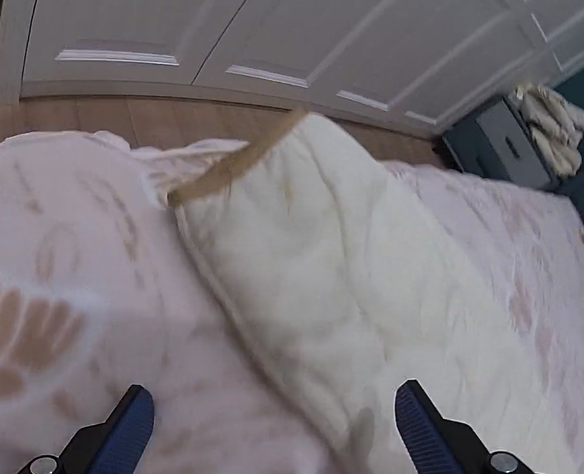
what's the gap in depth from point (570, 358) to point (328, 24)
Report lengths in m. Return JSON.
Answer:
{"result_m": 0.365}
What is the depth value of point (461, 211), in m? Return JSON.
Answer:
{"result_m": 0.383}
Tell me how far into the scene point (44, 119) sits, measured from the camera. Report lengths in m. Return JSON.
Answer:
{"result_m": 0.694}
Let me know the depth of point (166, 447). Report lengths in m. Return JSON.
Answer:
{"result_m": 0.122}
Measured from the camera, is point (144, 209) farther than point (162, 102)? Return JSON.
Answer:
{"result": false}
